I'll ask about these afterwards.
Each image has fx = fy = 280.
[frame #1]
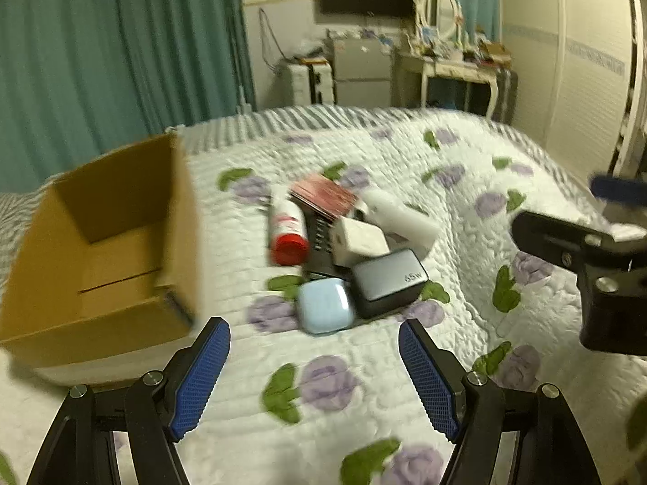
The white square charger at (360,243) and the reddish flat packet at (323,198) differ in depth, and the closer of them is the white square charger.
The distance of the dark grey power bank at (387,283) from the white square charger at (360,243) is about 48 millimeters.
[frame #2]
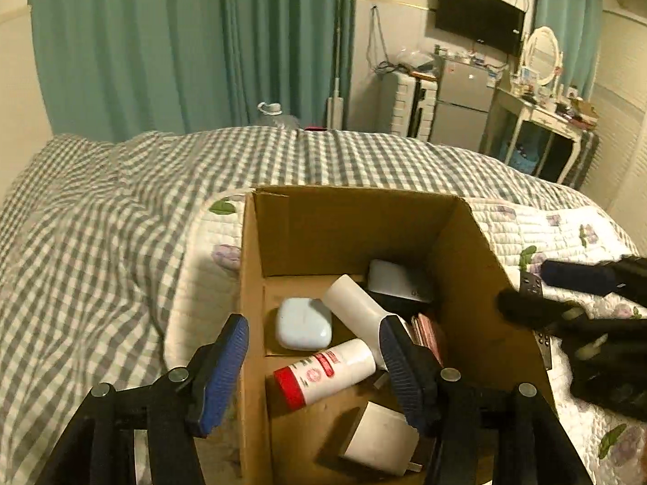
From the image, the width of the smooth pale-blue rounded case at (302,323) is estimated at 48 millimeters.
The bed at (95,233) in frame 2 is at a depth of 238 millimeters.
